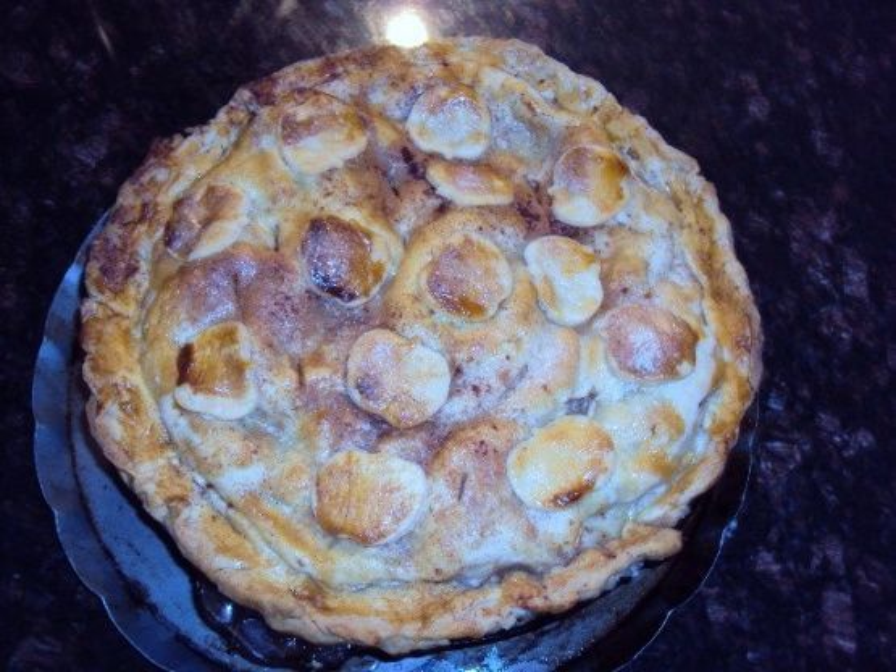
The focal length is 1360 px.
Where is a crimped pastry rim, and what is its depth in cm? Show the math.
Location: (422, 600)
Opposite edges: (92, 430), (756, 362)
Size in the image = √((756 − 92)² + (430 − 362)²) = 667 px
Real size ≈ 24.7 cm
Distance = focal length × real size / size in the image = 1360 × 24.7 / 667 = 50.4 cm
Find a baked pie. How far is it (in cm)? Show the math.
Location: (417, 344)
Opposite edges: (87, 364), (756, 320)
Size in the image = √((756 − 87)² + (364 − 320)²) = 670 px
Real size ≈ 25.1 cm
Distance = focal length × real size / size in the image = 1360 × 25.1 / 670 = 50.9 cm
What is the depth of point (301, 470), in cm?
49.7
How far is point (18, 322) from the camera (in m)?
0.60
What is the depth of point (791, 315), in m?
0.67
